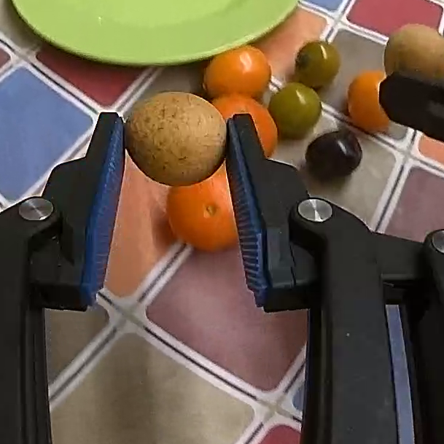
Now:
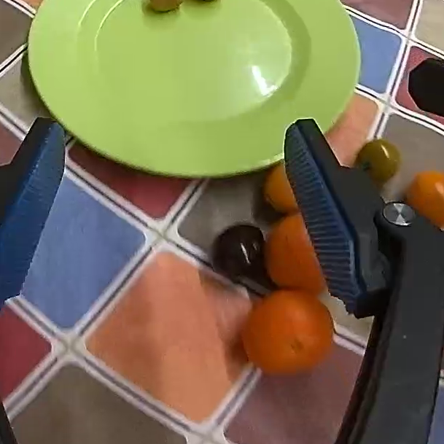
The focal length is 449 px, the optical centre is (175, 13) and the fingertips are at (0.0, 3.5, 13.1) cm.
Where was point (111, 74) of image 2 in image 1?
out of view
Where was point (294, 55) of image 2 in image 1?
out of view
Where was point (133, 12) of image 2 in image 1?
out of view
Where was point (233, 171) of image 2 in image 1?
[181, 60]
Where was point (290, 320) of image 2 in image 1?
[206, 181]
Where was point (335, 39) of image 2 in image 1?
out of view
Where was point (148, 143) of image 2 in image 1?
[108, 41]
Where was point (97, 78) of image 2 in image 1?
out of view
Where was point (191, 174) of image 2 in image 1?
[144, 63]
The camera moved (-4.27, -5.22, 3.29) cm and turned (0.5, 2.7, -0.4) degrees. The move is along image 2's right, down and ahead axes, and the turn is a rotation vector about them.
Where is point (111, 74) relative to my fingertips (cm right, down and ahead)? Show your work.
Same point in image 1: out of view, so can't triangulate
Depth ≈ 28.6 cm
Right of the camera = (x - centre x) * depth / focal length = (111 - 175) * 28.6 / 449 = -4.1 cm
Down from the camera = (y - centre y) * depth / focal length = (74 - 13) * 28.6 / 449 = 3.9 cm
Offset = (right, down, depth) - fingertips = (-4.1, 3.9, 28.6) - (0.0, 3.5, 13.1) = (-4.1, 0.4, 15.5) cm
Between the fingers? no
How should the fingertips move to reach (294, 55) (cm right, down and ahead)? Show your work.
Same point in image 1: out of view, so can't triangulate
Depth ≈ 30.0 cm
Right of the camera ≈ 8.2 cm
Down from the camera ≈ 2.9 cm
Offset = (right, down, depth) - fingertips = (8.2, 2.9, 30.0) - (0.0, 3.5, 13.1) = (8.2, -0.6, 16.9) cm
Between the fingers? no
